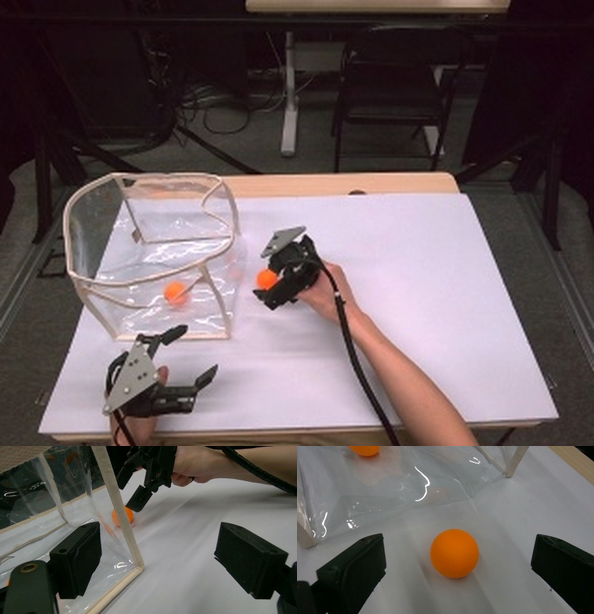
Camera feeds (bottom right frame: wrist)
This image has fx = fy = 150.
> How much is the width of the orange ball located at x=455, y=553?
3.8 cm
